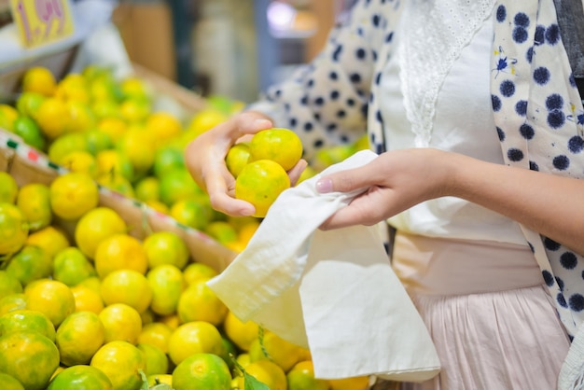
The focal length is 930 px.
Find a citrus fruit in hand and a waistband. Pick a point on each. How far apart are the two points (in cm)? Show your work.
Citrus fruit in hand: at (261, 185), depth ≈ 102.0 cm
Waistband: at (463, 265), depth ≈ 111.3 cm
Gap across the image ≈ 25.7 cm
Depth gap = 111.3 - 102.0 = 9.3 cm
Total distance = √(gap across the image² + depth gap²) = √(25.7² + 9.3²) = 27.3 cm
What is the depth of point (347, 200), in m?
0.997
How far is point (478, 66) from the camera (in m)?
1.059
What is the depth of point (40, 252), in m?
1.279
